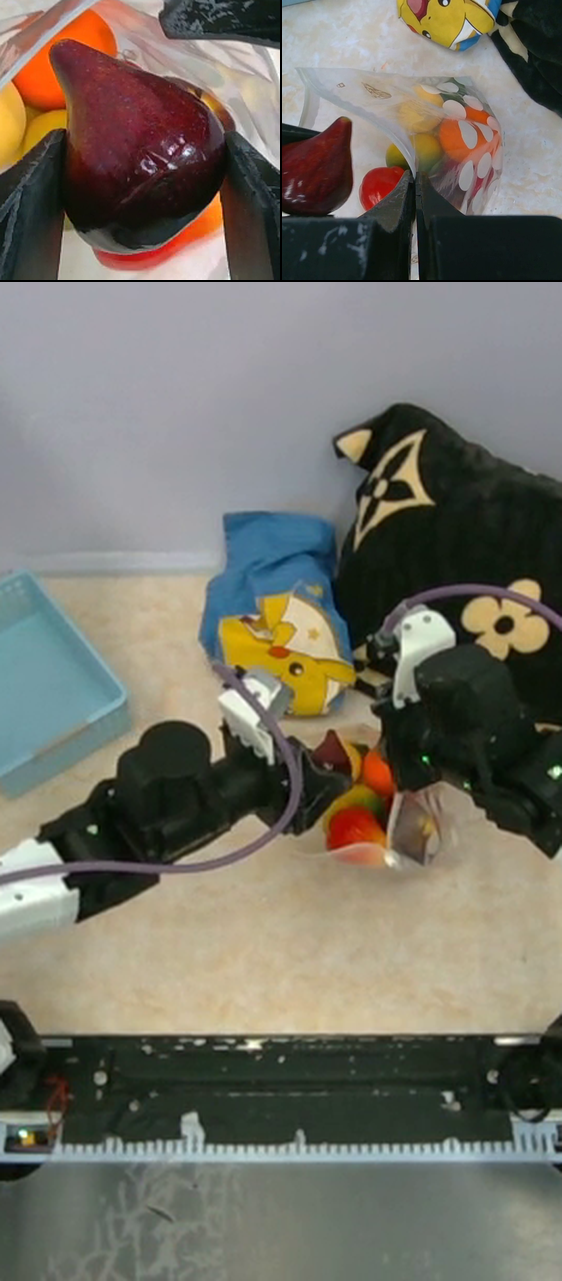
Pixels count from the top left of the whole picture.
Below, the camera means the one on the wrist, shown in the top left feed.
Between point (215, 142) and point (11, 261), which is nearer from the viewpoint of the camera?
point (11, 261)

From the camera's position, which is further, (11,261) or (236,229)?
(236,229)

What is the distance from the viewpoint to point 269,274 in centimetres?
8.8

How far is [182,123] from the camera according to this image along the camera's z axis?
122 mm

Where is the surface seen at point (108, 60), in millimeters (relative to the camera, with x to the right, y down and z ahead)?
(-9, -23, 134)

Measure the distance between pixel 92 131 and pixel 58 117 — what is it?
0.19m

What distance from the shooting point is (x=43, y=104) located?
0.31m

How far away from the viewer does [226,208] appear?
0.431 ft

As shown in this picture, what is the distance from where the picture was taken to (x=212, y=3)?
15.7cm

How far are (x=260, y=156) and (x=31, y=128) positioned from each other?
0.20m

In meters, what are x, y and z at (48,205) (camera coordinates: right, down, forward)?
(-0.022, 0.015, 0.115)

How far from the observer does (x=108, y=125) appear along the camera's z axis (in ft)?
0.40

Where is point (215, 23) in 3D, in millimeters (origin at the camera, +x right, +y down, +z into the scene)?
(27, -42, 164)

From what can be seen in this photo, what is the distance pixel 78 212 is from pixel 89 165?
13 millimetres

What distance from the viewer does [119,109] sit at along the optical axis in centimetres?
12.2

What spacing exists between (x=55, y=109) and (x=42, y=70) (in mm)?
29

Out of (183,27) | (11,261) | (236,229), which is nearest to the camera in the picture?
(11,261)

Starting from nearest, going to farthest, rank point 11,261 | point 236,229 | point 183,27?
point 11,261 < point 236,229 < point 183,27

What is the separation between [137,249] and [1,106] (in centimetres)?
17.9

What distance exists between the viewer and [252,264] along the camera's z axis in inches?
4.00

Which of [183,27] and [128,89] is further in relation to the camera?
[183,27]

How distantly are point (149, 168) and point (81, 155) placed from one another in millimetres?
19

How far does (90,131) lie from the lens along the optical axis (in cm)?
12.3
